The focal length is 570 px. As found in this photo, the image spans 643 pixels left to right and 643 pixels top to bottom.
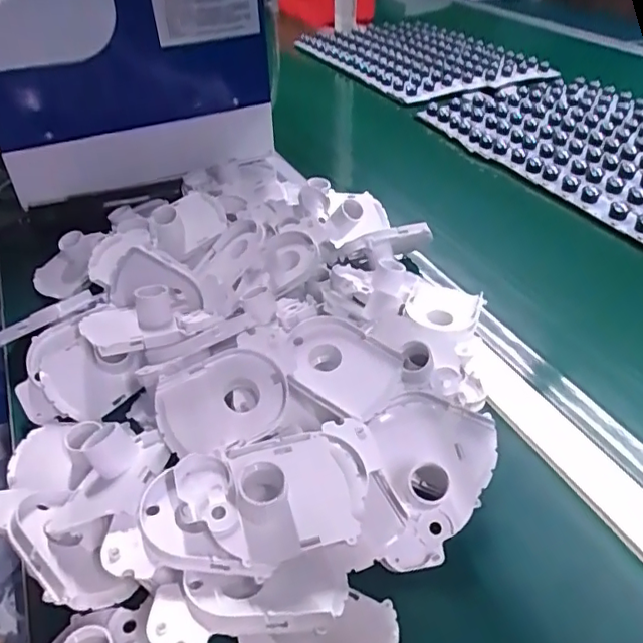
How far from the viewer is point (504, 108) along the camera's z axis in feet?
2.874

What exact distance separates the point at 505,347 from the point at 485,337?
0.091ft

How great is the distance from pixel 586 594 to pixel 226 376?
263mm

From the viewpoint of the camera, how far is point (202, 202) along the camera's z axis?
0.584 m

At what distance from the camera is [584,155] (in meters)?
0.748

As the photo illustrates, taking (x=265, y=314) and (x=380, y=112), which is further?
(x=380, y=112)

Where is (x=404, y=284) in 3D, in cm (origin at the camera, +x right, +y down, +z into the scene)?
(7.6, -3.4, 52.4)

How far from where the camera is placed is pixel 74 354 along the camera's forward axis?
0.459 m

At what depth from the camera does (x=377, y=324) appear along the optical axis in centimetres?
45.7

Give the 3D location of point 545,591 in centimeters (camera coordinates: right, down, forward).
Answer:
(13.7, 16.5, 34.7)

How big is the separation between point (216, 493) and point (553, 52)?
1037mm

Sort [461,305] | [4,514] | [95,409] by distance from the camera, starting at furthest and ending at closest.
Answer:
[461,305]
[95,409]
[4,514]

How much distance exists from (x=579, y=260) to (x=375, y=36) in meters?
0.768

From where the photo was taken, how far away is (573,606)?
341 millimetres

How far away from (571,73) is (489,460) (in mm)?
850

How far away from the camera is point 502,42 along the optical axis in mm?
1092

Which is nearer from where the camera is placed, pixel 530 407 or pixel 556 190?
pixel 530 407

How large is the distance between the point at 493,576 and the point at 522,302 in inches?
17.24

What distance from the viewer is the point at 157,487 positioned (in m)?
0.338

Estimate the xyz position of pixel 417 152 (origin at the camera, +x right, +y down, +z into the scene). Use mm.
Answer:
(157, -276, 927)

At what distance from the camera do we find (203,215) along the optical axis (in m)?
0.603

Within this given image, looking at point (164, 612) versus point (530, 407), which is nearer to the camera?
point (164, 612)

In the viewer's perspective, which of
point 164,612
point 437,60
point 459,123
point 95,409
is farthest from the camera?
point 437,60
